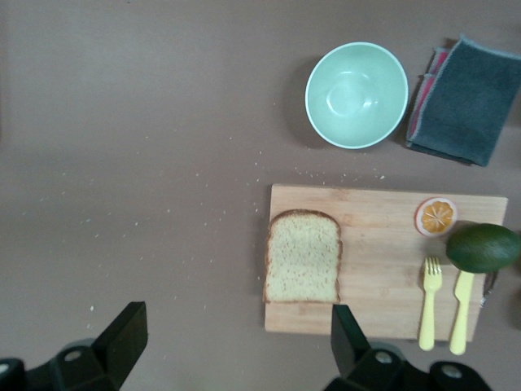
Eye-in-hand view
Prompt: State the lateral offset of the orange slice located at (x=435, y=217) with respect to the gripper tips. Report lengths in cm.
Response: right by 25.6 cm

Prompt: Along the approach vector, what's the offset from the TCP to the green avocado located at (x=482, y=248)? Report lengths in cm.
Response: 22.4 cm

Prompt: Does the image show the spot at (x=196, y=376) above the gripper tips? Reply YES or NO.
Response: NO

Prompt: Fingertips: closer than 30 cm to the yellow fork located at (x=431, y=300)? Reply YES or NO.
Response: NO

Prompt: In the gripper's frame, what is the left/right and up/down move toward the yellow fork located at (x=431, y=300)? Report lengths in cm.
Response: right by 26.7 cm and down by 13.2 cm

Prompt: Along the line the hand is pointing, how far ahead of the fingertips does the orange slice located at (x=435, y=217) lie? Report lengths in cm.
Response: 27.3 cm

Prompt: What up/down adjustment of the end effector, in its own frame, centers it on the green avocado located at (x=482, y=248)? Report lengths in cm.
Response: down by 3.1 cm

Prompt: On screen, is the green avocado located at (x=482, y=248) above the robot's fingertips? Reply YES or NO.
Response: YES

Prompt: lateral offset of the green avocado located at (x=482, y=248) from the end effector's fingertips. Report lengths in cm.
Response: right by 28.9 cm

